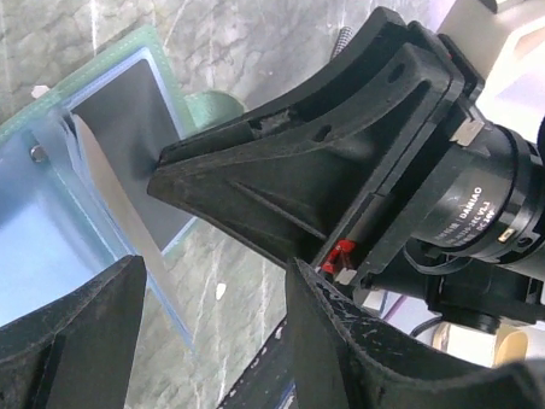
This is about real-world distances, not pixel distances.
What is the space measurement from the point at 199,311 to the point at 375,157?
0.152 meters

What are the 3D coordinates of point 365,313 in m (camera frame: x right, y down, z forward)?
(0.019, 0.023, 0.101)

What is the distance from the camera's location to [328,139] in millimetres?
170

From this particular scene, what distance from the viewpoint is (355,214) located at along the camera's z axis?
187mm

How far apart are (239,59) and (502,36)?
0.495 feet

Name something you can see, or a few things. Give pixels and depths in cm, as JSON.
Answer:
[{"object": "dark card", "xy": [126, 112], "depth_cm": 20.5}, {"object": "pale leaf", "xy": [119, 209], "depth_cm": 21.2}]

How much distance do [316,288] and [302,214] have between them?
85 millimetres

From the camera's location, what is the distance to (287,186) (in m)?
0.194

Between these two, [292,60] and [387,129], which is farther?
[292,60]

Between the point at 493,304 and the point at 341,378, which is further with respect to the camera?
the point at 493,304

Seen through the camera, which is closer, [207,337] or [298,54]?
[207,337]

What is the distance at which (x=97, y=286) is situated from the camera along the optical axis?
0.110 m

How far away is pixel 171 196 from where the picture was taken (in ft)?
0.664

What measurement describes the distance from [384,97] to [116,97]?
0.112 m

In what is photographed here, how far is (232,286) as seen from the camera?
0.300m

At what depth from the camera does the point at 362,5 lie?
0.403 m

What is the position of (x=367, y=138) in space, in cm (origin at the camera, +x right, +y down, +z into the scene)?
(3.4, -2.4, 17.4)

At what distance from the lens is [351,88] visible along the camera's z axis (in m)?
0.201
